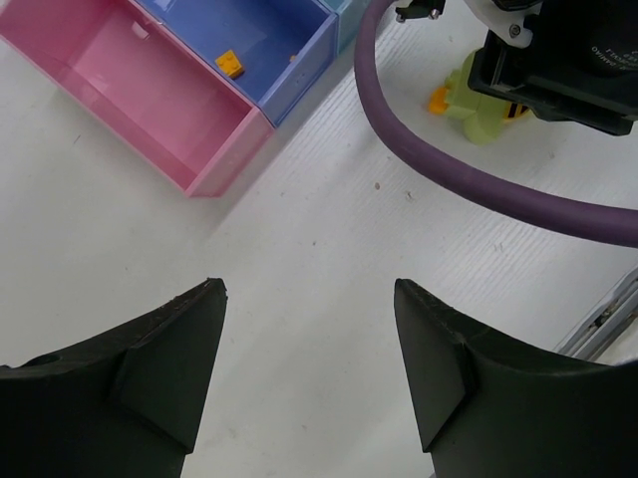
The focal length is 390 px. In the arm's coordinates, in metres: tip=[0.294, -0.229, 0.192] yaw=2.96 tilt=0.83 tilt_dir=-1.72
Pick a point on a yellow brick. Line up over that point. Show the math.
Yellow brick: at (229, 64)
Where the gripper would land: (323, 252)
Offset right in the image: about -0.072 m
Offset up in the image: about 0.148 m
Image right, in the arm's axes = (cos(yaw), sin(yaw)) = (cos(2.96), sin(2.96)) = (-0.984, 0.181)
Image up, in the arm's axes = (-sin(yaw), cos(yaw)) = (-0.181, -0.984)
Move = offset right * image right + offset up * image up = -0.072 * (-0.984, 0.181) + 0.148 * (-0.181, -0.984) = (0.044, -0.159) m
New position = tip + move = (0.294, -0.229) + (0.044, -0.159) = (0.338, -0.388) m
Distance to move = sqrt(0.044^2 + (-0.159)^2) = 0.165 m
Lined up to begin with (within 0.02 m)? 0.165 >= 0.02, so no
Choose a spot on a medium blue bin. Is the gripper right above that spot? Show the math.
Medium blue bin: at (266, 32)
Where the gripper would land: (323, 252)
Offset right in the image: about -0.044 m
Offset up in the image: about 0.176 m
Image right, in the arm's axes = (cos(yaw), sin(yaw)) = (cos(2.96), sin(2.96)) = (-0.984, 0.181)
Image up, in the arm's axes = (-sin(yaw), cos(yaw)) = (-0.181, -0.984)
Move = offset right * image right + offset up * image up = -0.044 * (-0.984, 0.181) + 0.176 * (-0.181, -0.984) = (0.011, -0.181) m
New position = tip + move = (0.294, -0.229) + (0.011, -0.181) = (0.305, -0.410) m
Distance to move = sqrt(0.011^2 + (-0.181)^2) = 0.181 m
Lined up (within 0.02 m)? 0.181 >= 0.02, so no
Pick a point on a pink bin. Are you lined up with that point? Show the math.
Pink bin: at (118, 62)
Where the gripper would land: (323, 252)
Offset right in the image: about -0.166 m
Offset up in the image: about 0.155 m
Image right, in the arm's axes = (cos(yaw), sin(yaw)) = (cos(2.96), sin(2.96)) = (-0.984, 0.181)
Image up, in the arm's axes = (-sin(yaw), cos(yaw)) = (-0.181, -0.984)
Move = offset right * image right + offset up * image up = -0.166 * (-0.984, 0.181) + 0.155 * (-0.181, -0.984) = (0.135, -0.183) m
New position = tip + move = (0.294, -0.229) + (0.135, -0.183) = (0.429, -0.412) m
Distance to move = sqrt(0.135^2 + (-0.183)^2) = 0.227 m
Lined up (within 0.02 m)? 0.227 >= 0.02, so no
